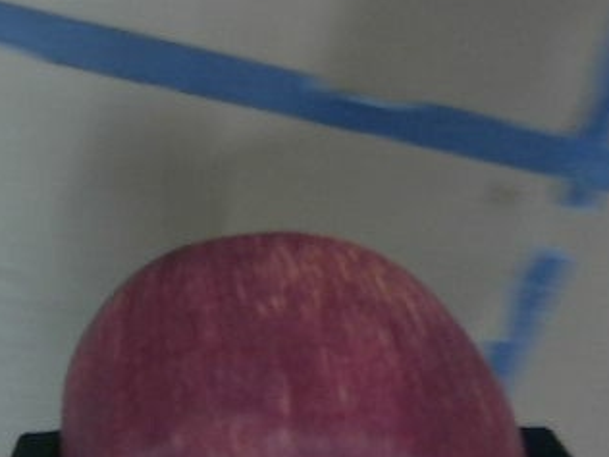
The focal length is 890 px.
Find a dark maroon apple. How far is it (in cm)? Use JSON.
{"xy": [290, 429], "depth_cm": 12.9}
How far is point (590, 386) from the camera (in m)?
0.217
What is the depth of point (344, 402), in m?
0.134
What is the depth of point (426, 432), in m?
0.135
